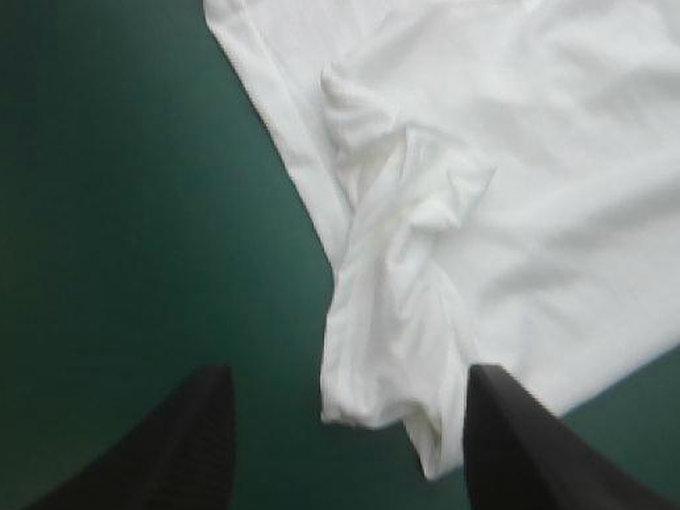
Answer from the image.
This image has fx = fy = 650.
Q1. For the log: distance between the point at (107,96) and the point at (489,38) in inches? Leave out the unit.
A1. 9.1

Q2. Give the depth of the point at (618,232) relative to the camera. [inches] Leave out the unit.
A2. 14.1

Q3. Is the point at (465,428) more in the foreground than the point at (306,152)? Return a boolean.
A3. True

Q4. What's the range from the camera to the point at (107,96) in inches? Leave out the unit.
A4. 15.4

